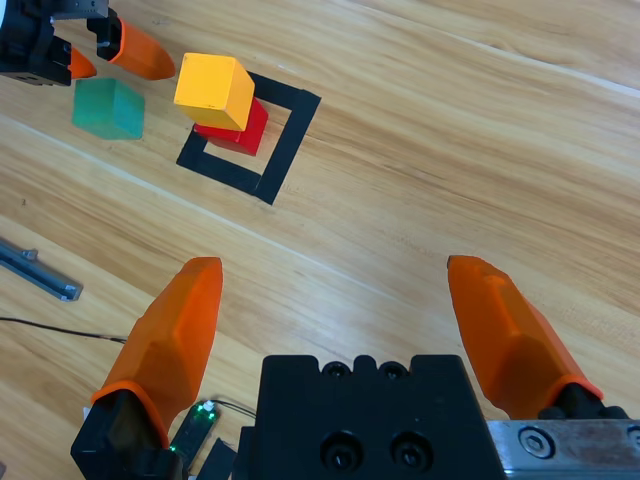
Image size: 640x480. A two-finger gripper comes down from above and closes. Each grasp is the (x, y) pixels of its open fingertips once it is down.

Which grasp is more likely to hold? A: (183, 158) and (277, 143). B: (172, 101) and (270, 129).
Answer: B

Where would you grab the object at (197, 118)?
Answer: [[178, 113], [271, 92]]

